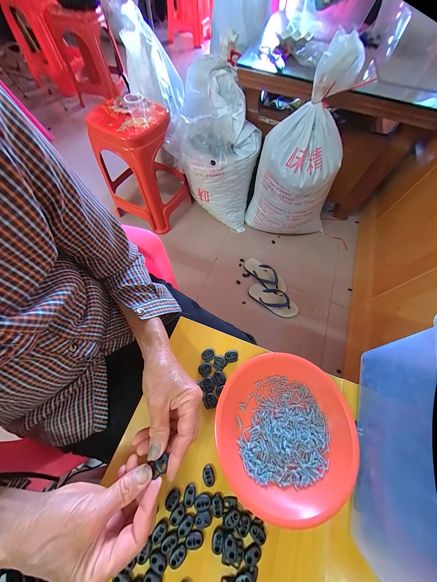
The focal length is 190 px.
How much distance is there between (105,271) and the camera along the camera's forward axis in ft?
1.091

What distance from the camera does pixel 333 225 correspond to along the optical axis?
3.680ft

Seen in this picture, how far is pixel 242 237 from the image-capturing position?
103.9 centimetres

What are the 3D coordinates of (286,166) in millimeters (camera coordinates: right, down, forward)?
(249, -456, 704)

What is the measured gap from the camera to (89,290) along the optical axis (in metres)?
0.309

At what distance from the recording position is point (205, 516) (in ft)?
0.803

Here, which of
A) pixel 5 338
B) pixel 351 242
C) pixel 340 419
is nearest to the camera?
pixel 5 338

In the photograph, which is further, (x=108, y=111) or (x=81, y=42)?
(x=81, y=42)

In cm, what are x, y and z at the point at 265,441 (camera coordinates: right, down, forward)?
(6.8, 21.6, 27.7)

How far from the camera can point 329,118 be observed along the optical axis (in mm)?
627

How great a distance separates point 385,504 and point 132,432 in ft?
1.111

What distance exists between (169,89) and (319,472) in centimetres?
139.3

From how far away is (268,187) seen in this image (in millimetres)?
799

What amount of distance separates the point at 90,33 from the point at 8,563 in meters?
2.144

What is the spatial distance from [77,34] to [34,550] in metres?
2.184

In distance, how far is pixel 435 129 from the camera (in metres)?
0.731

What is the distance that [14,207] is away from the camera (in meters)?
0.160

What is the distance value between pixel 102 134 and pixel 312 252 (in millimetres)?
1021

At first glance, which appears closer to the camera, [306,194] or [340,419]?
[340,419]

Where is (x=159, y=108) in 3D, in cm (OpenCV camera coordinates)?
(-23.2, -71.4, 75.5)

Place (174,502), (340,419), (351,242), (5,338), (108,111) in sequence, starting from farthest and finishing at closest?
(351,242)
(108,111)
(340,419)
(174,502)
(5,338)

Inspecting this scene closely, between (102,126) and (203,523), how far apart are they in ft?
3.563

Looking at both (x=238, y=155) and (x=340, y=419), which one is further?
(x=238, y=155)
